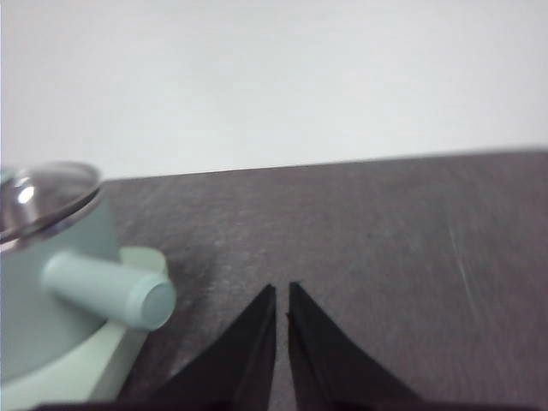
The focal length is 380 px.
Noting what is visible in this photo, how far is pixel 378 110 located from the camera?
0.704 meters

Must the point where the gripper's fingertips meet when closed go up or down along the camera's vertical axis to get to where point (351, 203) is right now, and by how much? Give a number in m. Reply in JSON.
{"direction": "up", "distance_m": 0.031}

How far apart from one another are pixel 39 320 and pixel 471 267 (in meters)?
0.372

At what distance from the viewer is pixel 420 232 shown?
0.463m

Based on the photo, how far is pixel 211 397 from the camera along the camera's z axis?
0.067 m

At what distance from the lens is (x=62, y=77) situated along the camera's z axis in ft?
2.293

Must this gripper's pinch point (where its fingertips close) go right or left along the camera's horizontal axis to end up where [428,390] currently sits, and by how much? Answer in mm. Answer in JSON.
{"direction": "right", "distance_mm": 101}

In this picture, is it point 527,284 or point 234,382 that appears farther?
point 527,284

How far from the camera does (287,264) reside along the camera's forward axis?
1.416ft

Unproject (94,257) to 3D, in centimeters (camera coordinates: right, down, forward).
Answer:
(-13.0, 3.7, 27.1)

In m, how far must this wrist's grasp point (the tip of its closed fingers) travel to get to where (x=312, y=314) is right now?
0.025

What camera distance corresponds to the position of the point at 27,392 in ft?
0.762

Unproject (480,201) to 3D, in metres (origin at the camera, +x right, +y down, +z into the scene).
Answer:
(0.268, -0.003, 0.521)

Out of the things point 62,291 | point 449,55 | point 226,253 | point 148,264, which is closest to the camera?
point 62,291

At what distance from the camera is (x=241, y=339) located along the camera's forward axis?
3.41 inches

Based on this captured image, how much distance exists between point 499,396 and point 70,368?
0.919 ft

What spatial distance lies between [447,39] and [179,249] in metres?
0.549

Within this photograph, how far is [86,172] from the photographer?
31.7cm

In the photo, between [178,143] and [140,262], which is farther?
[178,143]

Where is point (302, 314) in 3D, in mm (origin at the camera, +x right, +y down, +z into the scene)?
(6, 28, 99)

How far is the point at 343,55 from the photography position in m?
0.666

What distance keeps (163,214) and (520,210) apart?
495 millimetres

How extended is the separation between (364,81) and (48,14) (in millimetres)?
552

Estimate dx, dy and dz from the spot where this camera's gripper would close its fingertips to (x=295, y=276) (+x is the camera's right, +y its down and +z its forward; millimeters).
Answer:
(15, 47, 284)

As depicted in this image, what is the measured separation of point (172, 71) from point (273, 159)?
241mm

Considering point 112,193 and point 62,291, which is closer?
point 62,291

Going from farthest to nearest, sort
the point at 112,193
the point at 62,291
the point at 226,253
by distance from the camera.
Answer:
the point at 112,193, the point at 226,253, the point at 62,291
